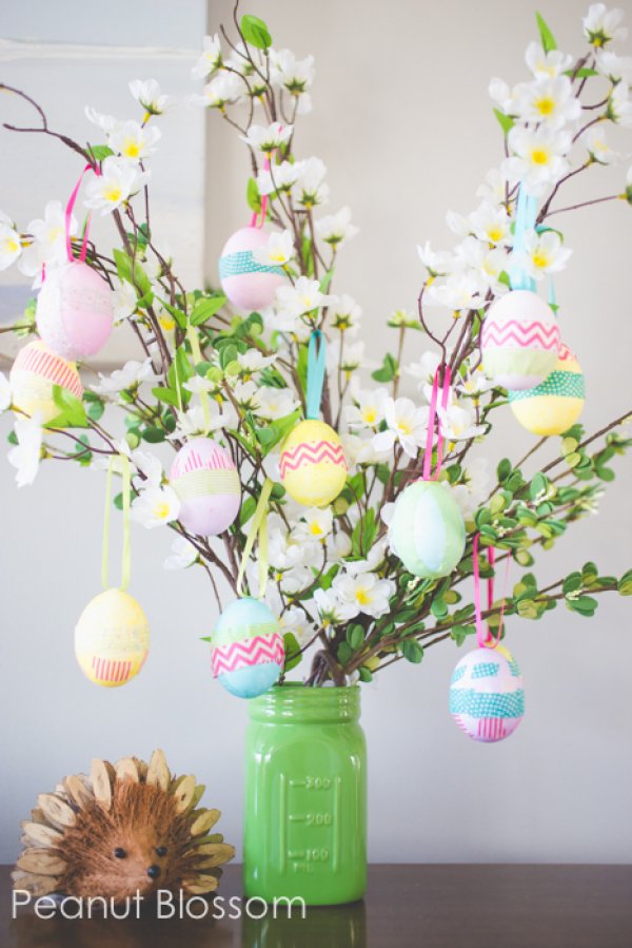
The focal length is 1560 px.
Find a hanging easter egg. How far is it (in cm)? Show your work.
Pixel: (519, 341)
Endpoints: (514, 390), (524, 290)
Apparent span = √((524 - 514)² + (390 - 290)²) = 100 px
Physical span ≈ 5.5 cm
Depth = focal length × physical span / apparent span = 1560 × 5.5 / 100 = 85.8 cm
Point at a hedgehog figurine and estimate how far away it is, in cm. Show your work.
Pixel: (121, 834)
Endpoints: (24, 843), (220, 834)
Apparent span = √((220 - 24)² + (843 - 834)²) = 196 px
Physical span ≈ 12.3 cm
Depth = focal length × physical span / apparent span = 1560 × 12.3 / 196 = 97.9 cm
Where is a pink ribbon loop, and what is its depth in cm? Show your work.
Pixel: (480, 625)
Endpoints: (479, 534), (489, 647)
Apparent span = √((489 - 479)² + (647 - 534)²) = 113 px
Physical span ≈ 7.0 cm
Depth = focal length × physical span / apparent span = 1560 × 7.0 / 113 = 96.6 cm
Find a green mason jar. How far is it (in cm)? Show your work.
Pixel: (307, 795)
Endpoints: (302, 685), (307, 903)
Apparent span = √((307 - 302)² + (903 - 685)²) = 218 px
Physical span ≈ 13.7 cm
Depth = focal length × physical span / apparent span = 1560 × 13.7 / 218 = 98.0 cm
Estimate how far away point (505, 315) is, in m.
0.86
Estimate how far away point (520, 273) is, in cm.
86.9
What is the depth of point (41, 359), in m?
0.91
